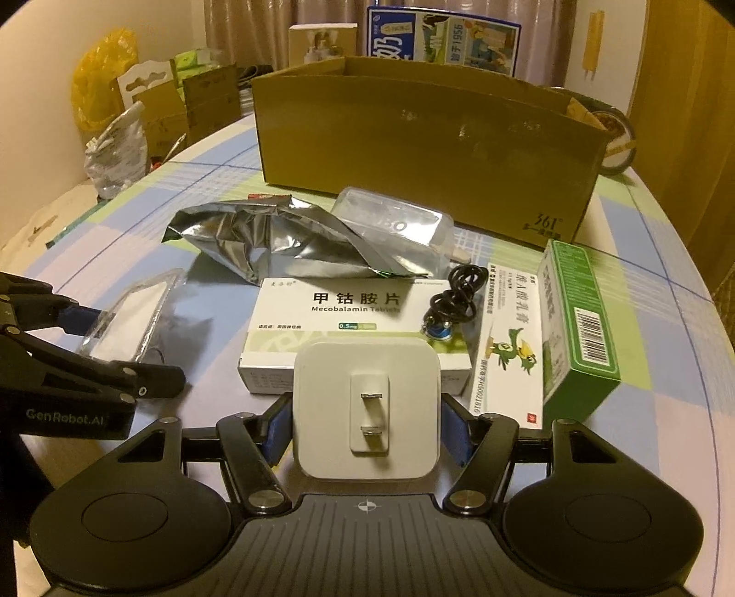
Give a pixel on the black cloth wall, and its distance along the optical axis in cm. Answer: I can't see the black cloth wall here.
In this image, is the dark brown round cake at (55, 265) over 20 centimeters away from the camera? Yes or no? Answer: There isn't a dark brown round cake in this view.
Give a pixel on the white charger, and its distance along the optical axis in cm. Answer: (366, 405), 11.3 centimeters
Locate a cardboard box and estimate the distance from the camera (cm). Answer: (426, 150), 26.7 centimeters
